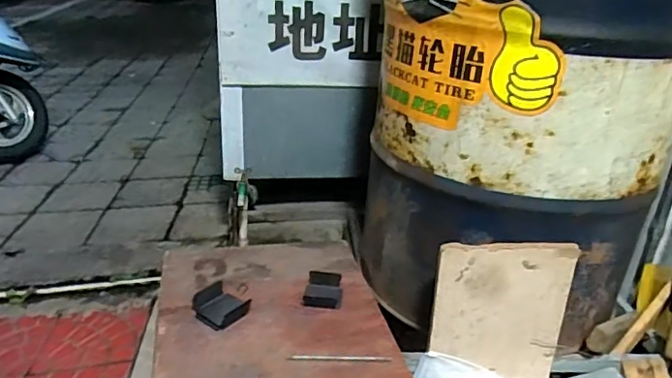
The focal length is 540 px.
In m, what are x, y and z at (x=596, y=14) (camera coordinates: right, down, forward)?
(0.371, -0.248, 0.771)

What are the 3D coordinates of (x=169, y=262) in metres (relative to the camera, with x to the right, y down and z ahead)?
(-0.299, 0.132, 0.978)

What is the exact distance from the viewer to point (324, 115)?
1432 mm

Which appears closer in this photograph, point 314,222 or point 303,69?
point 303,69

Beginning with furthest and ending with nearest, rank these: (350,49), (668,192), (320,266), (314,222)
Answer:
(314,222), (350,49), (668,192), (320,266)

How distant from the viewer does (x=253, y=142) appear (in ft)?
4.72

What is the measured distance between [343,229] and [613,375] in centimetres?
78.0

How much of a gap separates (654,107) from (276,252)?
26.69 inches

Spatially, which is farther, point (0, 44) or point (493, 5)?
point (0, 44)

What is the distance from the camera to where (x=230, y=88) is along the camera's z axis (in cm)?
138.0

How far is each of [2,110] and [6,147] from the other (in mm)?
163

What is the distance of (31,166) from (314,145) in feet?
4.86

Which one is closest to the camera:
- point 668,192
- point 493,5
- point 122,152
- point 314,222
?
point 493,5

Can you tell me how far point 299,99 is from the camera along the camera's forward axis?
1.41m

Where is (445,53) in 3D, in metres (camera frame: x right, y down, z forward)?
(0.176, -0.216, 0.870)

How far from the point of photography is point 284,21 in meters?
1.33

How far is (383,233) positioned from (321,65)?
51.6cm

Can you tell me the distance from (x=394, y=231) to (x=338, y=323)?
0.900ft

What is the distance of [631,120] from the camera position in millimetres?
844

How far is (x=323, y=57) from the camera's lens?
1373 mm

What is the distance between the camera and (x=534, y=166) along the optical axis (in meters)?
0.86

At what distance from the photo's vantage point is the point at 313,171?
1477mm

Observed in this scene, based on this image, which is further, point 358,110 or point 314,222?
point 314,222
